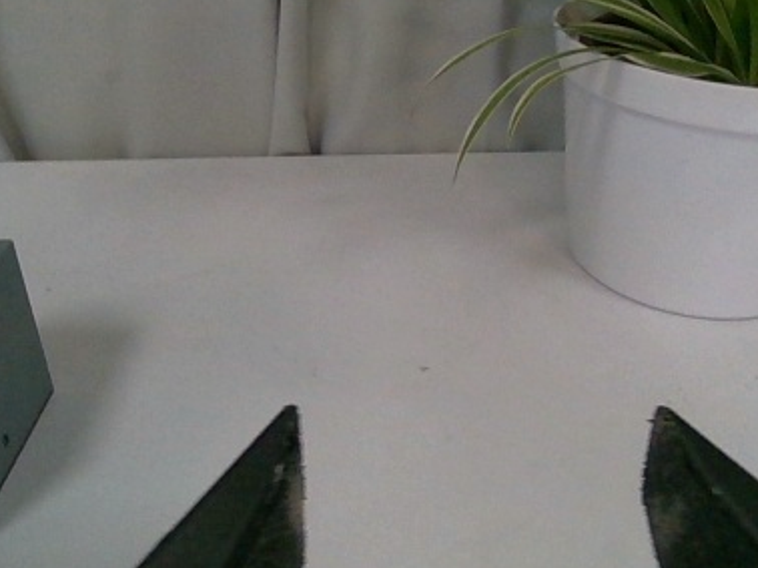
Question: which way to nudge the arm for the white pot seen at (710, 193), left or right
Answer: Right

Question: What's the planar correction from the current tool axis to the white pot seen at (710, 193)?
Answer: Right 5.4 inches, down 3.7 inches

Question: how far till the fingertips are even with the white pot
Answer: Approximately 10.0 inches

